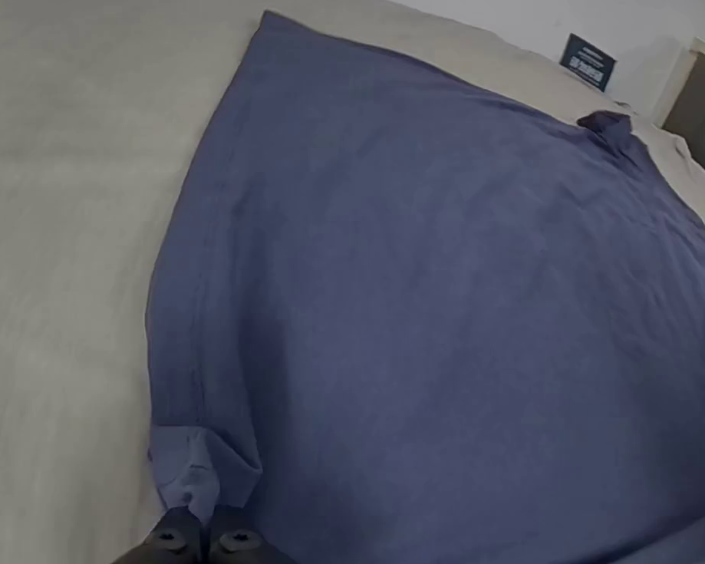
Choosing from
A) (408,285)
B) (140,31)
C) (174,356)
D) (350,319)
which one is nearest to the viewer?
(174,356)

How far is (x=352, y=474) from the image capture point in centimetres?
14.3

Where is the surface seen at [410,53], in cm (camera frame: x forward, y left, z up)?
(50.6, -8.8, 28.0)

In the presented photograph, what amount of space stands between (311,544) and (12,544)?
0.094 metres

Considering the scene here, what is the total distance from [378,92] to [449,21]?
0.777 metres

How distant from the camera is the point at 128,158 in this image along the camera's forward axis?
20.5cm

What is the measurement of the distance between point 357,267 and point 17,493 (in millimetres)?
165

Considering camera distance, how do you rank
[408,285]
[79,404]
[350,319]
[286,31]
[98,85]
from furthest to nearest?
[286,31] → [98,85] → [408,285] → [350,319] → [79,404]

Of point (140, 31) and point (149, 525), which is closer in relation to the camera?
point (149, 525)

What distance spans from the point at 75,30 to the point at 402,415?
433 millimetres

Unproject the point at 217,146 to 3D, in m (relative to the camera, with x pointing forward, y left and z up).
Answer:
(0.231, 0.072, 0.078)

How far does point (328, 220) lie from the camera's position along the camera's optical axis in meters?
0.217

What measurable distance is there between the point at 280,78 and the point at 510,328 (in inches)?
9.20

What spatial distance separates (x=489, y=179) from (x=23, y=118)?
313 millimetres

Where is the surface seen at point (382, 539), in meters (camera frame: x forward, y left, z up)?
(0.133, -0.016, -0.086)

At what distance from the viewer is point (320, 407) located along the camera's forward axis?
0.153 metres

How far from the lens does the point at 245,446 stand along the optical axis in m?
0.133

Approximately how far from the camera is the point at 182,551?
0.246ft

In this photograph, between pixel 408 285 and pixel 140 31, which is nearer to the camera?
pixel 408 285

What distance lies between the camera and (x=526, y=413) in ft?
0.619

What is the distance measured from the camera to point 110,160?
0.199 m

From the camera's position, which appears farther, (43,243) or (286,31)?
(286,31)

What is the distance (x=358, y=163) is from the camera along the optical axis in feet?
0.845
